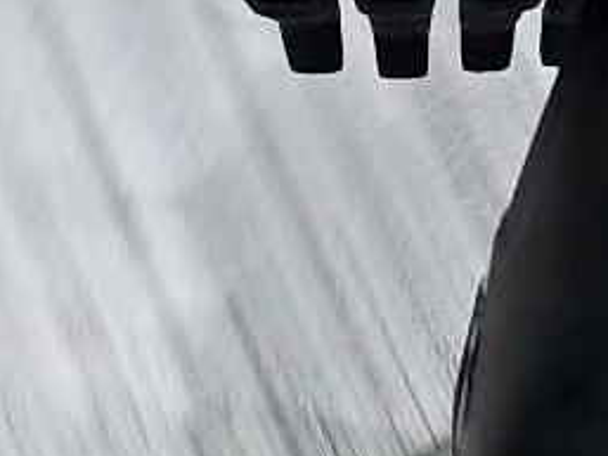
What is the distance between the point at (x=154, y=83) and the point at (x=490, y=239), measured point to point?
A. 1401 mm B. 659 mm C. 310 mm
C
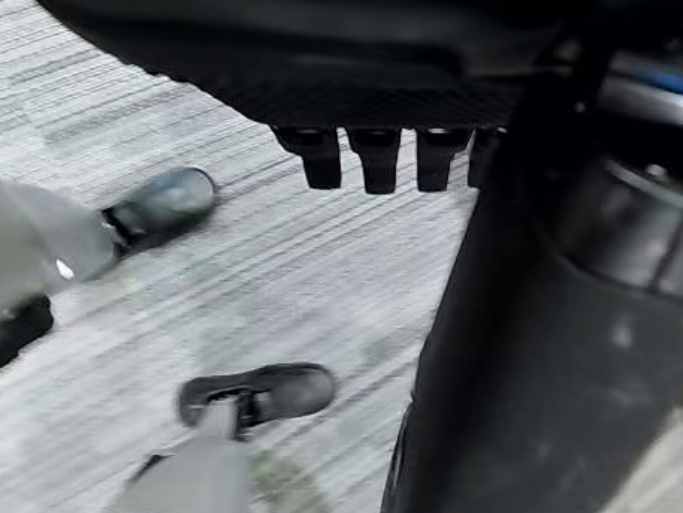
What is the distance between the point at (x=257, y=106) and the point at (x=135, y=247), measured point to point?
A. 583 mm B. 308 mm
A
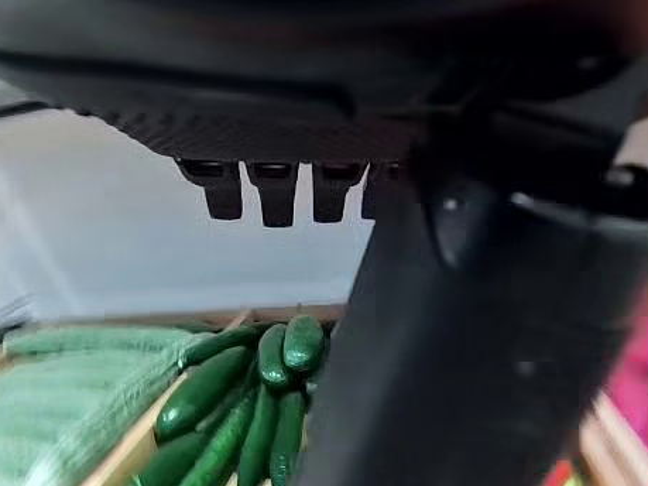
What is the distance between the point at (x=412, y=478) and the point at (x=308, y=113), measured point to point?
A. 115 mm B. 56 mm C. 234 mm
B
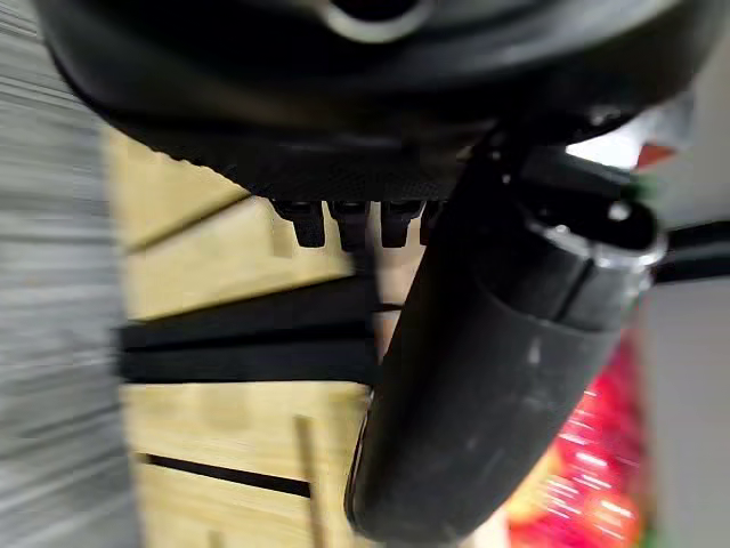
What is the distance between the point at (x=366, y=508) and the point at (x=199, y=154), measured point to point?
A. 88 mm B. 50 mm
A
